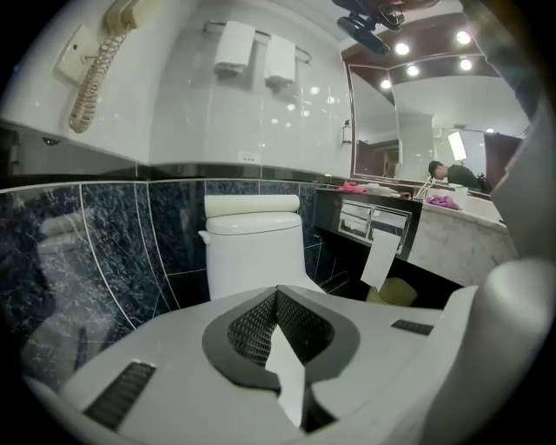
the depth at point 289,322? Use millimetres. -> 85 mm
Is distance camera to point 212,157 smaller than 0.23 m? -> Nope
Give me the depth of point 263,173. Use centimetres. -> 57.3 cm
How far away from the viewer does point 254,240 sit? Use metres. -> 0.409 m
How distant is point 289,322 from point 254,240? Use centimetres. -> 33.3 cm
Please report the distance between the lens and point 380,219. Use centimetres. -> 44.9 cm
